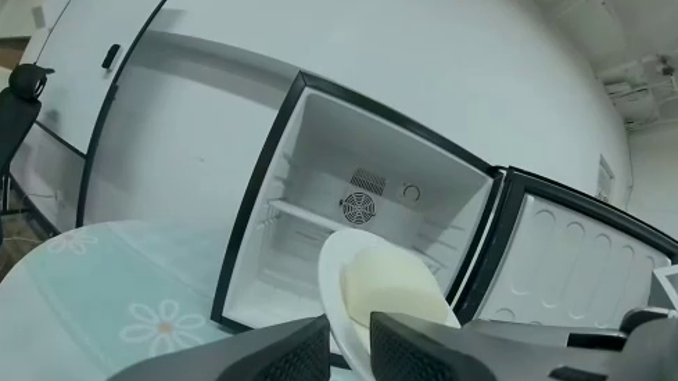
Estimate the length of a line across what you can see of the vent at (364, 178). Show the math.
True span: about 8.8 cm
Opposite edges: (352, 174), (384, 187)
Span in pixels = sqrt((384 - 352)^2 + (187 - 174)^2) = 35 px
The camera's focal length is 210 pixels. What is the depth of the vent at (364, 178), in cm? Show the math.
Distance = focal length * true span / span in pixels = 210 * 8.8 / 35 = 52.8 cm
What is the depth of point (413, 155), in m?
0.39
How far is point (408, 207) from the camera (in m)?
0.54
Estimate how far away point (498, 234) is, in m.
0.30
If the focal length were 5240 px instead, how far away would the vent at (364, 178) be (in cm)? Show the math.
Distance = focal length * true span / span in pixels = 5240 * 8.8 / 35 = 1317.5 cm
